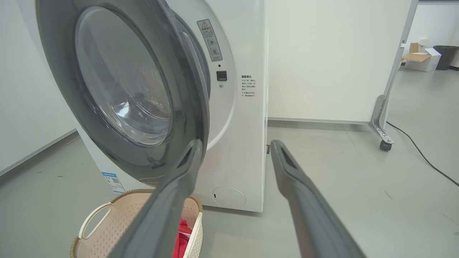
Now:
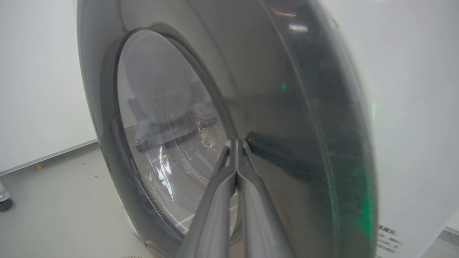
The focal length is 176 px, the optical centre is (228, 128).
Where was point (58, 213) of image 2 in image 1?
[54, 206]
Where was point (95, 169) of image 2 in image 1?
[69, 169]
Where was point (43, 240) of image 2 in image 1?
[52, 226]
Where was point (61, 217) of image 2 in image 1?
[59, 208]
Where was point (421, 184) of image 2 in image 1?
[243, 30]
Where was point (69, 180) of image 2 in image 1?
[49, 185]
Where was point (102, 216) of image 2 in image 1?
[96, 193]
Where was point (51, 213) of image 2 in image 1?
[47, 209]
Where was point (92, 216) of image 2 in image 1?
[87, 196]
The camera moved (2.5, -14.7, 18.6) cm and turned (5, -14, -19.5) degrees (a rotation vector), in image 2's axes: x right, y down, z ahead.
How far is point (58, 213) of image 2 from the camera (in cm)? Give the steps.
In image 1: (54, 206)
Lens distortion: too large to triangulate
Depth by eye ~ 58.5 cm
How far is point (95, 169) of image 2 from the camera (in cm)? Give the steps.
In image 1: (69, 169)
Lens distortion: too large to triangulate
Depth by eye ~ 79.9 cm
